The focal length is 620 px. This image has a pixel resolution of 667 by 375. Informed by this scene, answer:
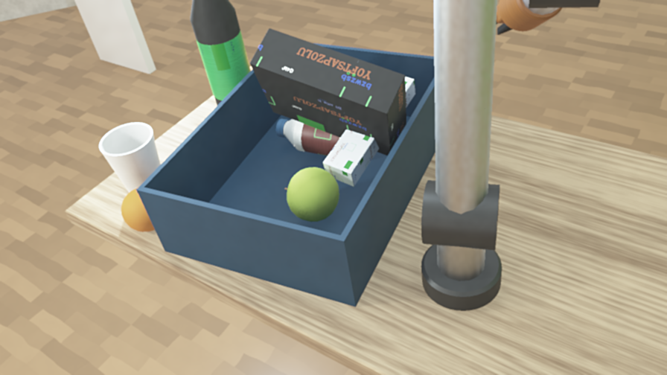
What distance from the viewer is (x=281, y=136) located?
3.311ft

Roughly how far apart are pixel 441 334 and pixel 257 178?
0.40 meters

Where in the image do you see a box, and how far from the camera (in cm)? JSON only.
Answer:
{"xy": [330, 89], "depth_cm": 79.5}

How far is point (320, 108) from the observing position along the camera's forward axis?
0.86m

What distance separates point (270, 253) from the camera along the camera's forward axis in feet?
2.52

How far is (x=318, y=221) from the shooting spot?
0.88 m

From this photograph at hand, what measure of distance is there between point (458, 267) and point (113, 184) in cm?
60.1

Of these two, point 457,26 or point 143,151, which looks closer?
point 457,26

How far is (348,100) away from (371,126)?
66 millimetres

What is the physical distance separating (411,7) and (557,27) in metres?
0.65

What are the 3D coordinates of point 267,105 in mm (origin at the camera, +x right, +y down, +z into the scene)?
(-112, -140, 1050)

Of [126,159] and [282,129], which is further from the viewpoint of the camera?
[282,129]

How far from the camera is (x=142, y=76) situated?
104.74 inches

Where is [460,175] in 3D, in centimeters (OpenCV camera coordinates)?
(13.0, -1.3, 63.4)

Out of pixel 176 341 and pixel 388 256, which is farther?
pixel 176 341

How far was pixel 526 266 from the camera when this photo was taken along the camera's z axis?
2.551 ft

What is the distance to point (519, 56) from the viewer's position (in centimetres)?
237.7

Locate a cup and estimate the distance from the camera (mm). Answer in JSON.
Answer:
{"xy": [135, 160], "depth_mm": 913}

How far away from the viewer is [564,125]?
2029 mm
